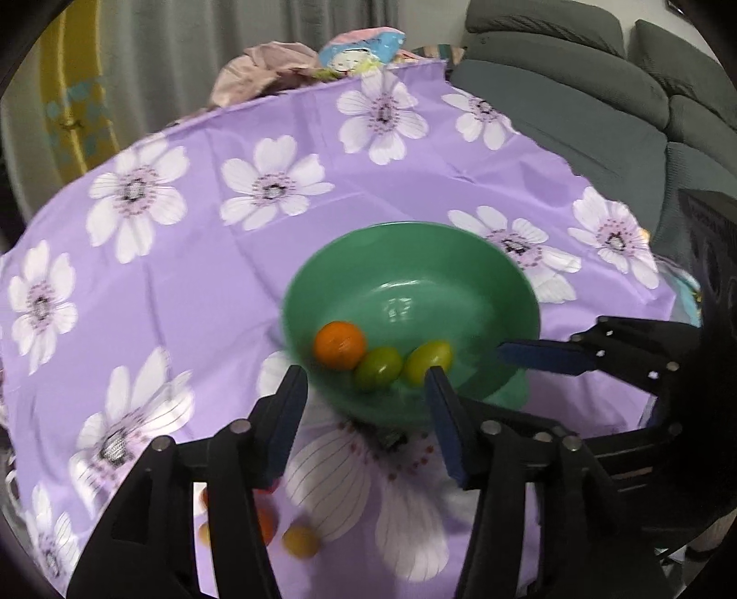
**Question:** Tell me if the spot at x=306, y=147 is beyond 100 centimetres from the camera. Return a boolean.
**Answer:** false

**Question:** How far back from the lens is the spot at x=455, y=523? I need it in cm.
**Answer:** roughly 12.8 centimetres

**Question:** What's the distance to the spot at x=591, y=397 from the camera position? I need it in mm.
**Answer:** roughly 200 millimetres

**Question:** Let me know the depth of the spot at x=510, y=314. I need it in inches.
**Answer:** roughly 9.2 inches

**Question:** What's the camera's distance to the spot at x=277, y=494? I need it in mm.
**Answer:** roughly 177 millimetres

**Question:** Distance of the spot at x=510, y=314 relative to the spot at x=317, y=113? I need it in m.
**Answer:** roughly 0.559 metres

